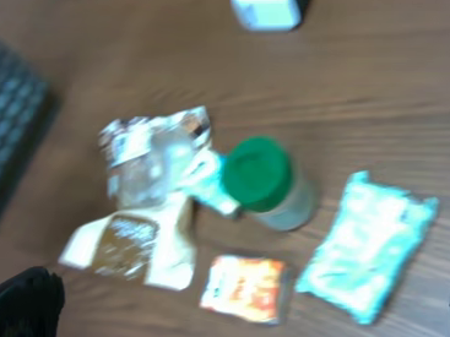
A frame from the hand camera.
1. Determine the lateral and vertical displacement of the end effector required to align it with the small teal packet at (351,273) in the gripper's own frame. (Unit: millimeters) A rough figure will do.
right 70, down 164
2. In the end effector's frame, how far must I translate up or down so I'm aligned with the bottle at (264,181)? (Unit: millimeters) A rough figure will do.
down 100
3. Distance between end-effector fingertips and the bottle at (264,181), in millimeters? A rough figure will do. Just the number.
246
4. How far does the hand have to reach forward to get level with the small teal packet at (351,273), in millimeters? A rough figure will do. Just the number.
183
